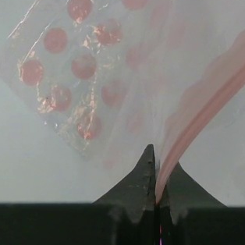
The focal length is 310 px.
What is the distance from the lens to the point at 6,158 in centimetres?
31.8

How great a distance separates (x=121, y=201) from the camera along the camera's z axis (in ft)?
0.28

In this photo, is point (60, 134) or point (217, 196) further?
point (60, 134)

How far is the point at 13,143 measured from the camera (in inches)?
12.42

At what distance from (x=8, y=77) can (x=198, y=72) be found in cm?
18.4

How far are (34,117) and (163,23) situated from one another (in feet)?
0.49

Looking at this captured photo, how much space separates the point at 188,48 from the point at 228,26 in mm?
38

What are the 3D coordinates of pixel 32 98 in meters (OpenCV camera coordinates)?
(-0.084, -0.024, 0.307)

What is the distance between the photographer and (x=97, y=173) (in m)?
0.29

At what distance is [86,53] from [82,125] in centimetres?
6.4

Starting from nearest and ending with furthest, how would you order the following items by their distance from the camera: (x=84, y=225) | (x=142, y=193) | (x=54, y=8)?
(x=84, y=225) < (x=142, y=193) < (x=54, y=8)

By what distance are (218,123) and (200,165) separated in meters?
0.04

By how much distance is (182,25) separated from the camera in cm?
26.0

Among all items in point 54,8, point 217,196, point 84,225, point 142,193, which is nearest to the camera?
point 84,225

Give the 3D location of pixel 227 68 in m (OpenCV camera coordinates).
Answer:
(0.086, -0.045, 0.248)

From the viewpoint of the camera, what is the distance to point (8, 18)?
319 millimetres

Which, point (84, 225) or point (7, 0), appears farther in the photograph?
point (7, 0)

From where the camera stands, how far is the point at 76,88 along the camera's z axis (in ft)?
0.94

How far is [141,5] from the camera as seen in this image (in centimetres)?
27.1

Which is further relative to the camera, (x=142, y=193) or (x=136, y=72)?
(x=136, y=72)

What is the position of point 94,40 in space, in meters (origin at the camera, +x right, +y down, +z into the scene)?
(-0.025, -0.073, 0.279)

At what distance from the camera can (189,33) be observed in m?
0.26

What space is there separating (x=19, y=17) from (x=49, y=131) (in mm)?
115
